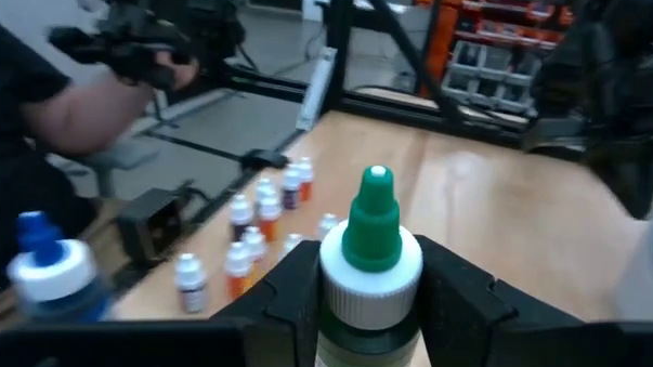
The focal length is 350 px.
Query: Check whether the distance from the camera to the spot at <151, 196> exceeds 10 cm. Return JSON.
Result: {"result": true}
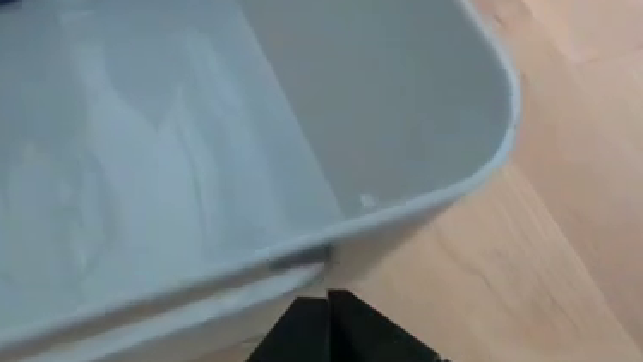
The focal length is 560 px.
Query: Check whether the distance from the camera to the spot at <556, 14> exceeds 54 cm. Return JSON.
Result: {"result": false}
